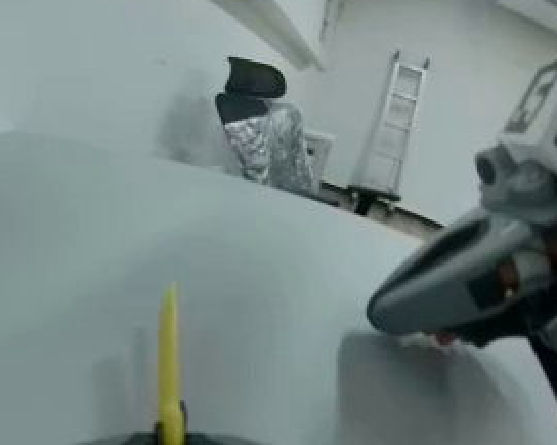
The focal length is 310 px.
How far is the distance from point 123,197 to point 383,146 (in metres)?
4.082

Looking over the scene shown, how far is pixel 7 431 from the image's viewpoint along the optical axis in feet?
0.213

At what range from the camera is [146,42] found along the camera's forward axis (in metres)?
0.964

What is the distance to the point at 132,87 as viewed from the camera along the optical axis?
0.960 m

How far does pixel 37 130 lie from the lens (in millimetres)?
638

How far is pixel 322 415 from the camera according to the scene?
0.439 feet

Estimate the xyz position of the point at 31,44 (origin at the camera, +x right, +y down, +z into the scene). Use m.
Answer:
(-0.525, -0.466, 0.552)

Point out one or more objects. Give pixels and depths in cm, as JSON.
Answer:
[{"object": "utility knife", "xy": [168, 359], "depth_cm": 10.7}]

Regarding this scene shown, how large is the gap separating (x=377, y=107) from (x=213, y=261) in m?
4.152

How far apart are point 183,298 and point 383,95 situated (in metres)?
4.239

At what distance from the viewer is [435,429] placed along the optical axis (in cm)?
14.9

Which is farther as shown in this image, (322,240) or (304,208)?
(304,208)

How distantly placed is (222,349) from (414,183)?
427.3cm

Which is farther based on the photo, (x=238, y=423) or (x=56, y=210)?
(x=56, y=210)

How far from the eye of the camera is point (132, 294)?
16.6cm

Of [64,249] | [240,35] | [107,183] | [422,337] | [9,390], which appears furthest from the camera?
[240,35]

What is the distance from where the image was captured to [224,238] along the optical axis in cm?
27.5

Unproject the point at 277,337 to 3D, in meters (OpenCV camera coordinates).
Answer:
(0.002, 0.065, 0.175)
